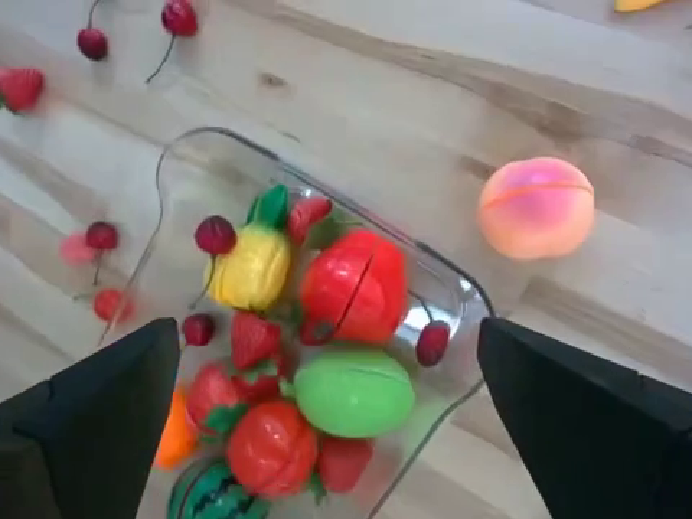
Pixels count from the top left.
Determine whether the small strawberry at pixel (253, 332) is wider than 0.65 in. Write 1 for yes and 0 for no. 1
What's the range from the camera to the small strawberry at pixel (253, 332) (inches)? 10.8 in.
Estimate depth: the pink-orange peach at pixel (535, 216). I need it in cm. 22.3 cm.
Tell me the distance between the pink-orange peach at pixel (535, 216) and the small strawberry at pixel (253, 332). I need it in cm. 16.1 cm.
